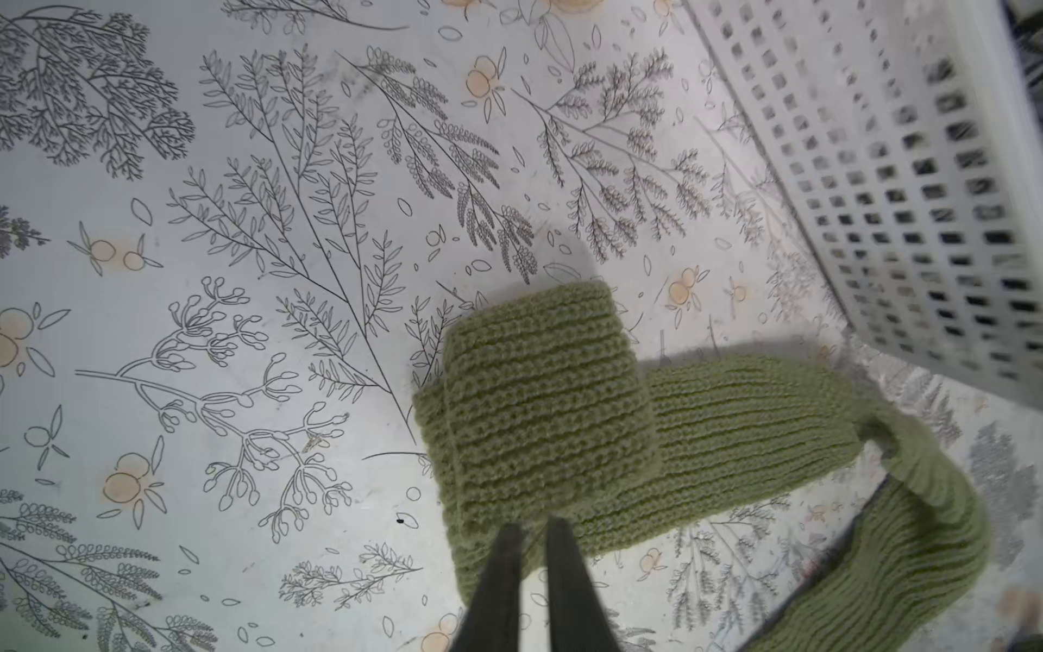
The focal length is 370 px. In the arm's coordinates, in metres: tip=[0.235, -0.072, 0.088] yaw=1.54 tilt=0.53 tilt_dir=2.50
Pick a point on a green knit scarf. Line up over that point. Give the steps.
Green knit scarf: pixel (570, 436)
Going straight down, the gripper lands at: (487, 462)
Offset right in the image: about 0.033 m
Offset up in the image: about 0.007 m
Image right, in the arm's axes = (cos(yaw), sin(yaw)) = (cos(1.54), sin(1.54)) = (0.031, 1.000)
Image up, in the arm's axes = (-sin(yaw), cos(yaw)) = (-1.000, 0.031)
Move = offset right * image right + offset up * image up = 0.033 * (0.031, 1.000) + 0.007 * (-1.000, 0.031) = (-0.006, 0.033) m
Goal = tip + move = (0.235, -0.072) + (-0.006, 0.033) = (0.229, -0.039) m
Distance to move = sqrt((-0.006)^2 + 0.033^2) = 0.034 m
Lined up before the move (within 0.02 m)? 0.034 >= 0.02, so no
